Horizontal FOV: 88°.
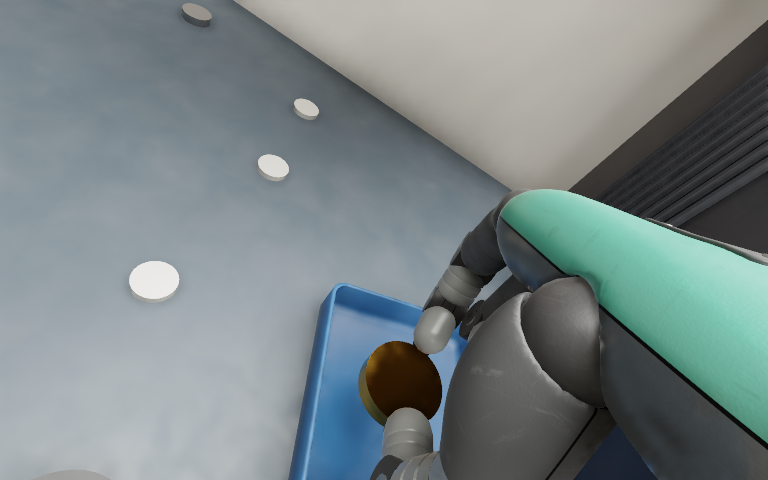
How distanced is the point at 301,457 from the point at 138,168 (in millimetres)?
226

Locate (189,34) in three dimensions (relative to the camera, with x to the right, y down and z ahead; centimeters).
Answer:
(-19.5, -20.6, 40.0)

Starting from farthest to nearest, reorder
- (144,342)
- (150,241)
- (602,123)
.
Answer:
1. (602,123)
2. (150,241)
3. (144,342)

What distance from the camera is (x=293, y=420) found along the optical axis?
23.5 centimetres

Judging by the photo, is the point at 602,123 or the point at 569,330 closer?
the point at 569,330

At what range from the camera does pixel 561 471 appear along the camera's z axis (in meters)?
0.092

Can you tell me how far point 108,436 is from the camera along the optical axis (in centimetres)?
19.3

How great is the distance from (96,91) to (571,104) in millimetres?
444

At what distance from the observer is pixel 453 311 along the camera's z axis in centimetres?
21.0

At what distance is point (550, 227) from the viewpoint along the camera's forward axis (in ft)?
0.372

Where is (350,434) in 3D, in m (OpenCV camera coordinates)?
(-0.020, 0.118, 0.242)

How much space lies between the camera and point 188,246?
0.879ft

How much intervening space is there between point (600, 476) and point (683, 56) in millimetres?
382

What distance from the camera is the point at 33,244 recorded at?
22.6cm

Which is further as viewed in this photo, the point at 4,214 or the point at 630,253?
the point at 4,214

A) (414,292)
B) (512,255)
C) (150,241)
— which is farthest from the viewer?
(414,292)

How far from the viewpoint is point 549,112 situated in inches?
17.45

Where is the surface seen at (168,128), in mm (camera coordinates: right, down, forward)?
(-172, -89, 319)

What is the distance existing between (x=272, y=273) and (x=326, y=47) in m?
0.319

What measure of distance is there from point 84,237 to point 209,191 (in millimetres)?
86

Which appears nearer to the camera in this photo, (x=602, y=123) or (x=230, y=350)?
(x=230, y=350)

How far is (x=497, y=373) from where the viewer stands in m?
0.094

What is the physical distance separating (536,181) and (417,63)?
0.205 m
